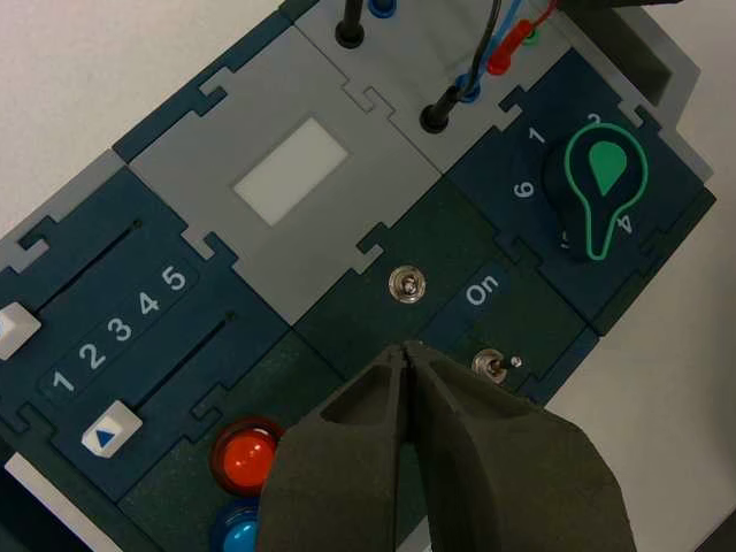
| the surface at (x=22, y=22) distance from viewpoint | 0.297 meters |
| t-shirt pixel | no t-shirt in view |
